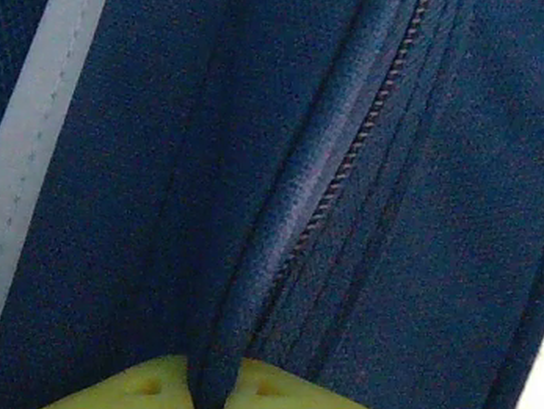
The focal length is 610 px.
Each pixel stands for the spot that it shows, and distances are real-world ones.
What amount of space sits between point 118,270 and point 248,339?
3.6 cm

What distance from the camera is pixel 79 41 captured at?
0.11 metres

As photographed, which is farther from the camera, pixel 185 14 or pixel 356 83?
pixel 185 14

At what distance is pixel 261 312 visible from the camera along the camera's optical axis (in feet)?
0.28

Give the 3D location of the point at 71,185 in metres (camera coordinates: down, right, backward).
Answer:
(-0.003, -0.036, -0.106)

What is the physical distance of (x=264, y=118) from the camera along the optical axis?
0.303ft

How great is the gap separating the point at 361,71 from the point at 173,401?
5.2cm

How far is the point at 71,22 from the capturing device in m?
0.11

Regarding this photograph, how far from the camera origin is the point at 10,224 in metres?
0.10

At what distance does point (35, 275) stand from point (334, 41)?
0.208 feet

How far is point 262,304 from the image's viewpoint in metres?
0.08

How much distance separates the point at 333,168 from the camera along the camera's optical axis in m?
0.09

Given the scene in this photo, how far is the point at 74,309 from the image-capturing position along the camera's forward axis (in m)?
0.11

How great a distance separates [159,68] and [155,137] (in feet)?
0.04

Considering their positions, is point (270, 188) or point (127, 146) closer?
point (270, 188)

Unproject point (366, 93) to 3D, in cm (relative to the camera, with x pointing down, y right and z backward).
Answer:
(-1.6, 1.3, -9.0)

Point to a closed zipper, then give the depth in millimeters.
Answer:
(375, 110), 93 millimeters

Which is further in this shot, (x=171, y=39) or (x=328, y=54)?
(x=171, y=39)
